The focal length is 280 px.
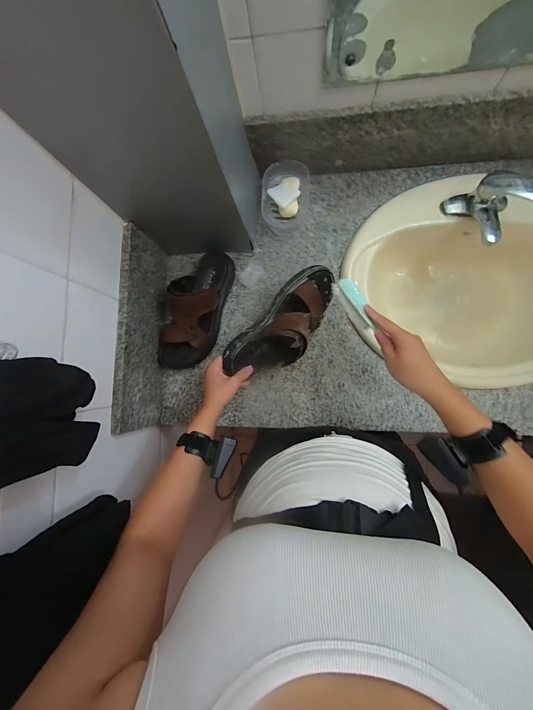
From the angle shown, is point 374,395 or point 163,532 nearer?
point 163,532

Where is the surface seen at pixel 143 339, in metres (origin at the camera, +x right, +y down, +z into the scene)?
(-0.257, -0.033, 0.584)

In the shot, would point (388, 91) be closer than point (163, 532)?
No

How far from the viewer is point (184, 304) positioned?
1.975ft

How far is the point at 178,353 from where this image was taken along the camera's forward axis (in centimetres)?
63.4

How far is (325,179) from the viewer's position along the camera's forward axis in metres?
0.658

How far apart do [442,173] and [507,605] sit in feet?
2.444

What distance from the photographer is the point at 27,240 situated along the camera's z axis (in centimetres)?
36.3

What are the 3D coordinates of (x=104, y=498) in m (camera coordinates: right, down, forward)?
(-0.243, 0.215, 0.421)

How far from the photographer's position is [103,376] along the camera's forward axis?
1.619 feet

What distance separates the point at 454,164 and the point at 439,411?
1.875 feet

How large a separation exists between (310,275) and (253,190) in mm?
260

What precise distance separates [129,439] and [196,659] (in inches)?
16.61

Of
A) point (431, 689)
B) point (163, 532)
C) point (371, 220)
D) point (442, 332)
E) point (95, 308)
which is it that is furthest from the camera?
point (442, 332)

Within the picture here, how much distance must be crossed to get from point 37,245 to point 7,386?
0.675ft

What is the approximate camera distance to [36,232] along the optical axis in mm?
374

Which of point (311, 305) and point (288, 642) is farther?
point (311, 305)

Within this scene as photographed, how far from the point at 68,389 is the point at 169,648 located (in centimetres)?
27.9

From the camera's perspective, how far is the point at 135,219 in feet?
1.832

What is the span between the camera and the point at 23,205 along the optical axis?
1.174ft

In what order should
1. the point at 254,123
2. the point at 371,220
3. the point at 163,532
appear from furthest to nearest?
the point at 371,220 → the point at 254,123 → the point at 163,532

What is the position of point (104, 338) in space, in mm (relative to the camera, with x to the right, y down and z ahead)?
(-289, -29, 500)

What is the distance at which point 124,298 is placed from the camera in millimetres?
532
